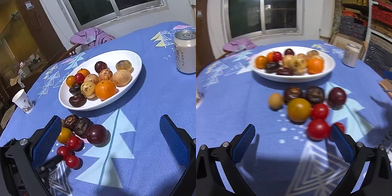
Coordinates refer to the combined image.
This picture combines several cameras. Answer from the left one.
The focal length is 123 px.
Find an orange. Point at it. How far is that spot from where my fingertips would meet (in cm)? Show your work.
Where the fingertips would meet: at (112, 115), depth ~ 12.9 cm
Orange: at (105, 89), depth ~ 26.1 cm
Ahead = object depth - fingertip depth = 26.1 - 12.9 = 13.2 cm
Right of the fingertips ~ -1.3 cm
Down from the fingertips ~ -2.0 cm
Total distance = sqrt(ahead**2 + right**2 + down**2) = sqrt(13.2**2 + (-1.3)**2 + (-2.0)**2) = 13.4 cm
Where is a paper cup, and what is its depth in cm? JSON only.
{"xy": [23, 101], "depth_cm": 38.0}
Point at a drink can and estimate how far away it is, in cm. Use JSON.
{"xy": [187, 51], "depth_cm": 21.4}
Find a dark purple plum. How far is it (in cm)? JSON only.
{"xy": [96, 134], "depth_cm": 19.5}
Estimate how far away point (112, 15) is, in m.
1.340
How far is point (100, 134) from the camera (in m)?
0.197
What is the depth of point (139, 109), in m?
0.238
